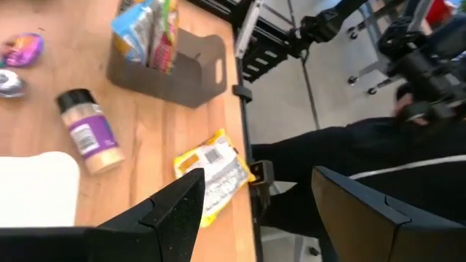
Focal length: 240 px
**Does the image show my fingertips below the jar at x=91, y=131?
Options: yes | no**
yes

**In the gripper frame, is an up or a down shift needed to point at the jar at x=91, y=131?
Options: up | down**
down

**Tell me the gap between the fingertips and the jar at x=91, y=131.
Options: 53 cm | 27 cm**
27 cm

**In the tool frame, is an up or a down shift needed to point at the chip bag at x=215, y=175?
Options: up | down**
down

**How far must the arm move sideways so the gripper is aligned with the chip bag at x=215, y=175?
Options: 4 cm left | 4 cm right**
4 cm left

